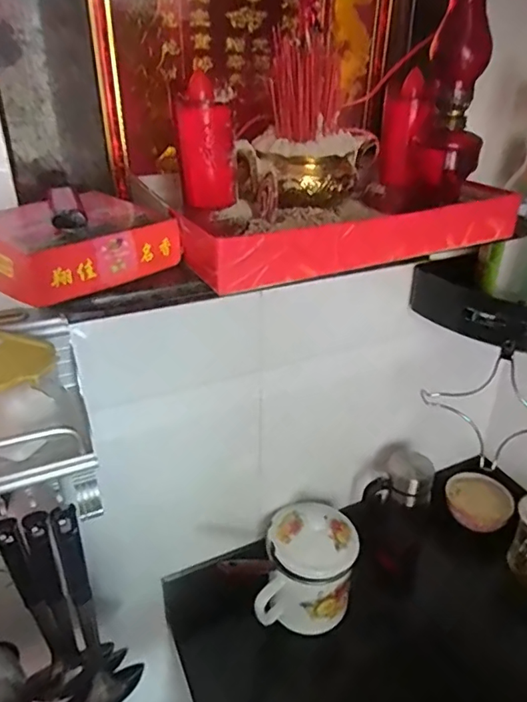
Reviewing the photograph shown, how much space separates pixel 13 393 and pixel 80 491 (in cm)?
10.8

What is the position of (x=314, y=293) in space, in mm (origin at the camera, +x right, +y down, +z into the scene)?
(63, -71, 632)

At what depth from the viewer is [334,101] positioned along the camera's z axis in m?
0.432

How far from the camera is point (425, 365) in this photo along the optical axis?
74.1 cm

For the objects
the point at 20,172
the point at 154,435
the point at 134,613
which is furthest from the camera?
the point at 134,613

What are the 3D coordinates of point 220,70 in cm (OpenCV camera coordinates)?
(-4.3, -28.6, 51.4)

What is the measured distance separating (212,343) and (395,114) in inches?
12.40

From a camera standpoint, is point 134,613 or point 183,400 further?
point 134,613

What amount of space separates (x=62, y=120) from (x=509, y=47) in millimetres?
502

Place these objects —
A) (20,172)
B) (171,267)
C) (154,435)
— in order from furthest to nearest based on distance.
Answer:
1. (154,435)
2. (20,172)
3. (171,267)

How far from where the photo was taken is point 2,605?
1.835ft

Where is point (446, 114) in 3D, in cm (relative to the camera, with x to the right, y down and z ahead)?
(15.8, -20.4, 43.1)

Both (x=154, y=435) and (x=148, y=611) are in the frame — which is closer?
(x=154, y=435)

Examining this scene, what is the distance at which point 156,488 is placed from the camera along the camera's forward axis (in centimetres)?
68.7

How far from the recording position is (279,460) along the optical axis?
75.0cm

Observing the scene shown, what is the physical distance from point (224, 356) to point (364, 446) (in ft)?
0.985

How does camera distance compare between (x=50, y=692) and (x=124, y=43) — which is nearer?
(x=124, y=43)

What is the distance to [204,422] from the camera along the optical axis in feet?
2.201

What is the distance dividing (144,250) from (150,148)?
0.197 m

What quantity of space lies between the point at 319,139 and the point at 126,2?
20.6cm

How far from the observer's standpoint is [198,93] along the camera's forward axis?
0.396 meters

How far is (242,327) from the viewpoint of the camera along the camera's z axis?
2.023 ft

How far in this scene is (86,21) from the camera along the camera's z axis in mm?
417
